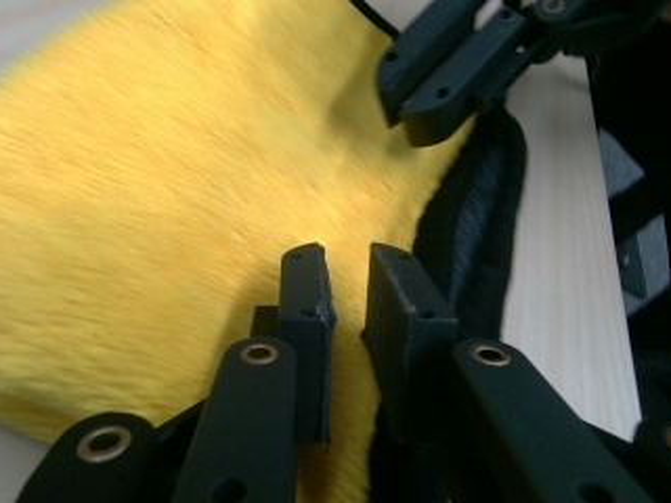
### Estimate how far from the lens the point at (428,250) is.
Roughly 6.0 in.

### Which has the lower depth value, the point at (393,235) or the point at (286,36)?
The point at (393,235) sits closer.

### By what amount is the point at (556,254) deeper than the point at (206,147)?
Roughly 1.8 in farther from the camera.

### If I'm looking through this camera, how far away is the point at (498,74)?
The camera is 4.9 in from the point at (498,74).

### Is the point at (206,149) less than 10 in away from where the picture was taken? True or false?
true

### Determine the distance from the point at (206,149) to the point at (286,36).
approx 2.9 in

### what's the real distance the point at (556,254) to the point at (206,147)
Somewhere around 5.5 in.

